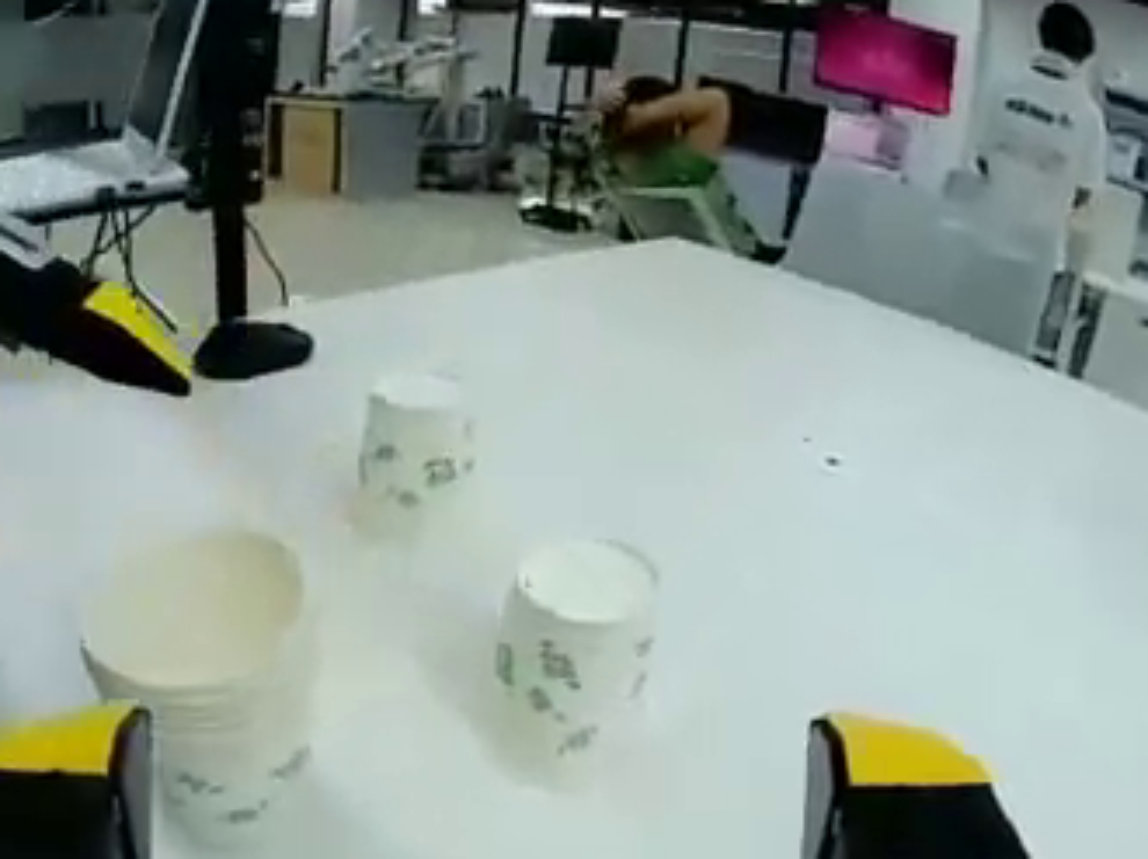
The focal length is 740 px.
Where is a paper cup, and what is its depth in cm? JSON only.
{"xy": [419, 432], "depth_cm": 36.5}
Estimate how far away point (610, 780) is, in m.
0.26
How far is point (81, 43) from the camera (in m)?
4.92
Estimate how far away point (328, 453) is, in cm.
47.5
